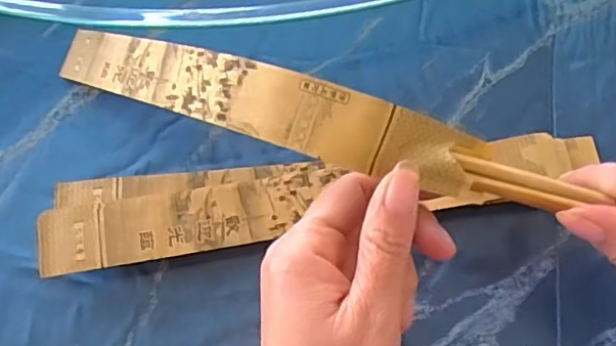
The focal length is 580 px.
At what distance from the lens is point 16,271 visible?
305mm

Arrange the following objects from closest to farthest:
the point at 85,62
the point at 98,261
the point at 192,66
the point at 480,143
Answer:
1. the point at 480,143
2. the point at 192,66
3. the point at 98,261
4. the point at 85,62

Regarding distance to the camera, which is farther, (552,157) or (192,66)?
(552,157)

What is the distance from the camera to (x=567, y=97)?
327 millimetres

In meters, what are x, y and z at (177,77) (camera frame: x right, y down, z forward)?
(-0.059, -0.043, 0.262)

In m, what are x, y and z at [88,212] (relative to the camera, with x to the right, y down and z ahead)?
(-0.111, 0.020, 0.293)

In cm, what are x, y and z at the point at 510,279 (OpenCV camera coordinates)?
(10.3, 5.4, 29.4)

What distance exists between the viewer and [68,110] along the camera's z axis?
33.7 centimetres

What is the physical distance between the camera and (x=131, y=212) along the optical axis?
29.3cm

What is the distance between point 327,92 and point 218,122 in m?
0.049

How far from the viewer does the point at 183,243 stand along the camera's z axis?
0.289 m

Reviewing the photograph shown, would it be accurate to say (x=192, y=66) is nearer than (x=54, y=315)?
Yes

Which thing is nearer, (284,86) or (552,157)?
(284,86)

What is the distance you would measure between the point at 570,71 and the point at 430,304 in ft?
0.520

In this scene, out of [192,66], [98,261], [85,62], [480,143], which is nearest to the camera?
[480,143]

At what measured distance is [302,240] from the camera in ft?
0.715

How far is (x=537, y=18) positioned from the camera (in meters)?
0.346

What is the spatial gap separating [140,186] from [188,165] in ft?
0.108

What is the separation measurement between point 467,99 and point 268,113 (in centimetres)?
14.5

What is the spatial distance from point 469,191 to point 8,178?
25.0 centimetres

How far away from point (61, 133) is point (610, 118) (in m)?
0.309

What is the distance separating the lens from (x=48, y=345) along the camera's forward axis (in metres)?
0.292

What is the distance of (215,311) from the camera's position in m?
0.294
